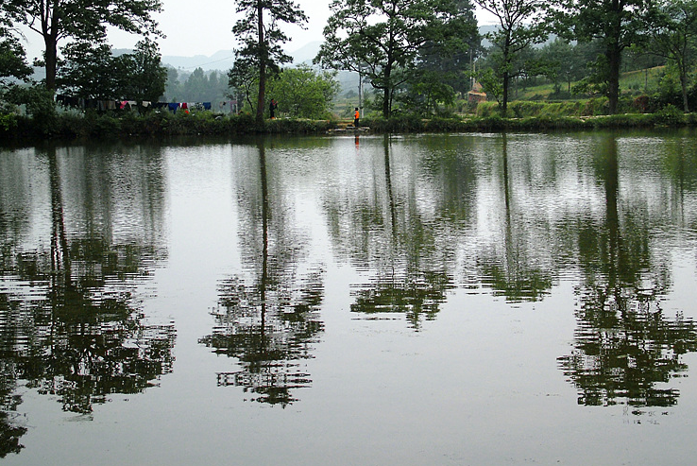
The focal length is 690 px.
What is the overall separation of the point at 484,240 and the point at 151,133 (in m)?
35.6

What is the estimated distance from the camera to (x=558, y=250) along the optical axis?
8.57 m

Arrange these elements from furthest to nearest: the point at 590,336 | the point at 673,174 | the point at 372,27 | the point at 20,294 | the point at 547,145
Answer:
1. the point at 372,27
2. the point at 547,145
3. the point at 673,174
4. the point at 20,294
5. the point at 590,336

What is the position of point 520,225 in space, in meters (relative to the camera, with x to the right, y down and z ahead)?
(2.59, -0.11, 10.36)

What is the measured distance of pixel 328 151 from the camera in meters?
27.3

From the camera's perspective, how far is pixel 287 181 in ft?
55.2

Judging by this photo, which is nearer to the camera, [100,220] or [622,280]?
[622,280]

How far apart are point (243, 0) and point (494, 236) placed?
36274mm

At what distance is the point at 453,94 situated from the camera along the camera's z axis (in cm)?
4732

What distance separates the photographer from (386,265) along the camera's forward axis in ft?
26.3

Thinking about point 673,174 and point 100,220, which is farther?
point 673,174

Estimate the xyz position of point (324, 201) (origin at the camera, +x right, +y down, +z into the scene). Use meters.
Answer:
(-0.47, -0.60, 13.31)

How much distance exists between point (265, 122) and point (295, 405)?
39.5 m

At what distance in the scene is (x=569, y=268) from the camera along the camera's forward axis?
301 inches

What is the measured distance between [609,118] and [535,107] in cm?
2067

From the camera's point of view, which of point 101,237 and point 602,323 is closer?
point 602,323

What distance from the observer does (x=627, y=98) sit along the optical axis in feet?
171

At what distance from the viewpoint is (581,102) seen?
59824 mm

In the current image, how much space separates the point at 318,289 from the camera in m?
7.02

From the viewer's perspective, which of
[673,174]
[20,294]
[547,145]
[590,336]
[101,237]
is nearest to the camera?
[590,336]

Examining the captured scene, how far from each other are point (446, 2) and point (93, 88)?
2428 cm

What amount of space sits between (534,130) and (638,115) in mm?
6896

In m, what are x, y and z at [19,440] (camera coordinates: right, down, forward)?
(-1.89, 1.18, 3.94)
